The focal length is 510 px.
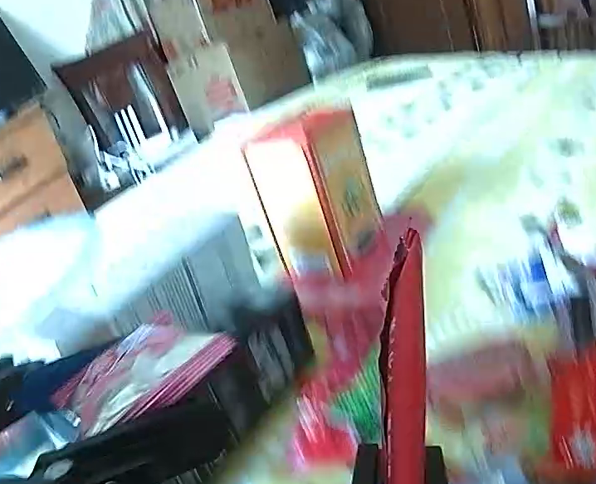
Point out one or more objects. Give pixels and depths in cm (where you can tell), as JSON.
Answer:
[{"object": "long flat red snack packet", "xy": [404, 410]}, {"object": "orange box", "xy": [317, 194], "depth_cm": 41.7}, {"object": "black box", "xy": [251, 369], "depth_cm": 33.8}]

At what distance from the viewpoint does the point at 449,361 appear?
1.028 ft

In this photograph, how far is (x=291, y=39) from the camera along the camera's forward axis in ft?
6.667

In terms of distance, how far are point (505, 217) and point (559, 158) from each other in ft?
0.516

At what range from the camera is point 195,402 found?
0.413ft

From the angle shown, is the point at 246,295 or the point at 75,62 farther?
the point at 75,62

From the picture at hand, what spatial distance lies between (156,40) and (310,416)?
6.506 feet

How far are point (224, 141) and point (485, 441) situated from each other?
938 mm

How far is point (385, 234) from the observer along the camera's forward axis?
505 mm

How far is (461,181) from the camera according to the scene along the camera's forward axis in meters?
0.585

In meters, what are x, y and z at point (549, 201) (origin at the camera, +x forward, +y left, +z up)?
(0.487, -0.260, 0.050)

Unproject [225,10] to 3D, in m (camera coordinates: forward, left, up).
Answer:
(1.816, 0.310, 0.895)

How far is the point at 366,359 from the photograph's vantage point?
33.2 centimetres

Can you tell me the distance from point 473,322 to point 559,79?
75.2 centimetres

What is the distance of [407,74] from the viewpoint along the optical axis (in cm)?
123.5

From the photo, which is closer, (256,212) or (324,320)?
(324,320)

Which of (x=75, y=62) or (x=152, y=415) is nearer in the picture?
(x=152, y=415)

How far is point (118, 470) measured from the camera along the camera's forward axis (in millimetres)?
107
